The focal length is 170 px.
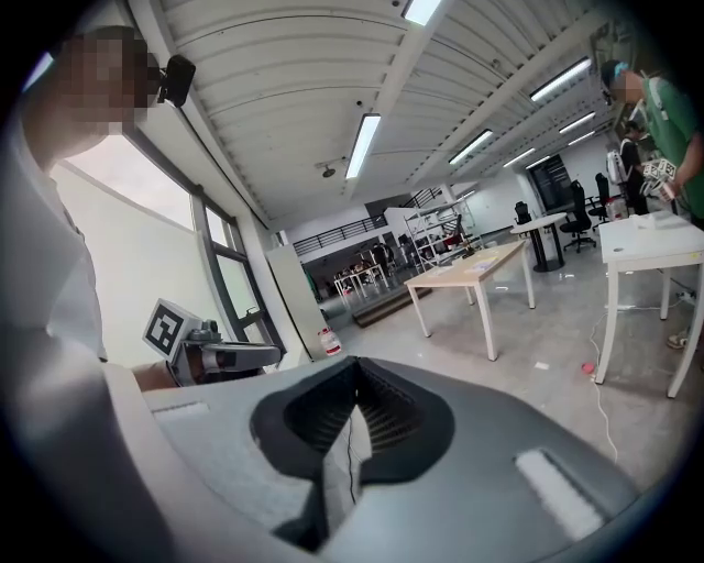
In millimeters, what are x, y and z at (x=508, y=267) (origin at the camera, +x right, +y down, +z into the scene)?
(2974, -220, 2593)

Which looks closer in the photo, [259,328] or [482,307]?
[482,307]

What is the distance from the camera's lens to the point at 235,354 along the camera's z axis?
0.576 feet

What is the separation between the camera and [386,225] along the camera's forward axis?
15.571 feet

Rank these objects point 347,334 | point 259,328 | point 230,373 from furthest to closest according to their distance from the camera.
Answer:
point 347,334 → point 259,328 → point 230,373

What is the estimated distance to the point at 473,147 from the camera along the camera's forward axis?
7.684 feet

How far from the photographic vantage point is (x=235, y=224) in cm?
211.6

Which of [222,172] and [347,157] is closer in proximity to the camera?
[222,172]

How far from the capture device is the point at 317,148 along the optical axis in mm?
1923

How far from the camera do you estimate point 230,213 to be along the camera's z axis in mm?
1993

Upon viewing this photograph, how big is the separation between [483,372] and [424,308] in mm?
1856

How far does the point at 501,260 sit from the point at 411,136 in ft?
8.525

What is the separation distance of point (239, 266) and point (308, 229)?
2732 millimetres

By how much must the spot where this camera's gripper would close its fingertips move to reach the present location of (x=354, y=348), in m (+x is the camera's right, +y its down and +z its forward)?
(-0.018, 1.010, 2.349)

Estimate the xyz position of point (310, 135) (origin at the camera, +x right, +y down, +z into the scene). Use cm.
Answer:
(-56.2, -176.7, 164.8)

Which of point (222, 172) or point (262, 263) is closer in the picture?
point (222, 172)

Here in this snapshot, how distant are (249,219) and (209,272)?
1.290 meters

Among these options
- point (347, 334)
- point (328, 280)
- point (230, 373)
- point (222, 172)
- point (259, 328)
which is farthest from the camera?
point (328, 280)

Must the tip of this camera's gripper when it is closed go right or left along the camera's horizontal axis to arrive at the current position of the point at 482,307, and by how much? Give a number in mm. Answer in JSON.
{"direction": "right", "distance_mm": 914}

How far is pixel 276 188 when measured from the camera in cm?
242.8

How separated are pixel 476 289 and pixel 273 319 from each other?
7.790 ft

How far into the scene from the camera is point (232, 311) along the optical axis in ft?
4.249

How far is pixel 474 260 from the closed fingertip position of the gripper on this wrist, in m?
1.809

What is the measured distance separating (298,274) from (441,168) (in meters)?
4.682

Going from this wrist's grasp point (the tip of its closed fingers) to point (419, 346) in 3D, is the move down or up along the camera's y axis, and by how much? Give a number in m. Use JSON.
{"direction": "down", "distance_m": 0.730}

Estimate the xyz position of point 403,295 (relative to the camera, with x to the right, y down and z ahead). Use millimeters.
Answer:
(1063, 370, 3709)

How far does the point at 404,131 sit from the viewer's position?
209.4cm
